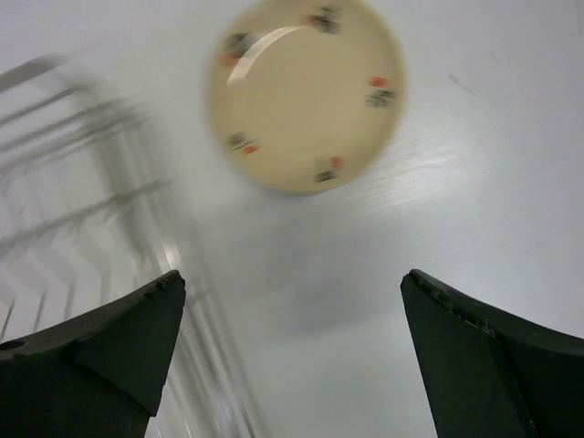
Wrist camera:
1. what's the side-to-side gap from the fingers to the cream round plate near x=307, y=91
Answer in a sentence.
I need to move sideways to line up with the cream round plate near x=307, y=91, and the move is 0.012 m right.
2. Along the approach direction, how far is the cream round plate near x=307, y=91 past the fingertips? Answer in a sentence.
The fingertips would draw level with the cream round plate near x=307, y=91 after a forward move of 0.185 m.
